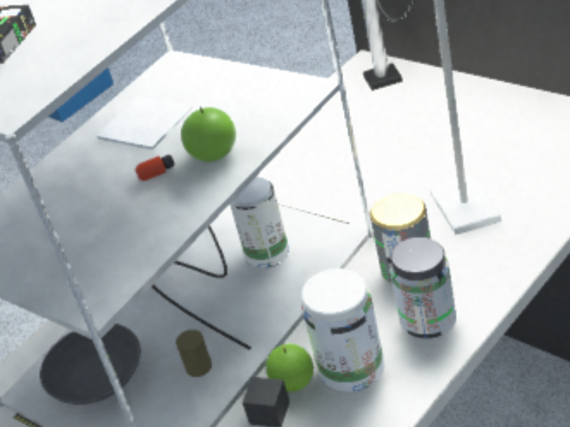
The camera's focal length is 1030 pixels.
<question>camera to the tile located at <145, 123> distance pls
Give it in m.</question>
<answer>1.35</answer>
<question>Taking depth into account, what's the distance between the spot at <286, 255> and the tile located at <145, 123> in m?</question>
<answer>0.29</answer>
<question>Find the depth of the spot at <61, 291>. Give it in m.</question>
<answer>1.13</answer>
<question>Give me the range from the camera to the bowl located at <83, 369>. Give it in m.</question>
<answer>1.39</answer>
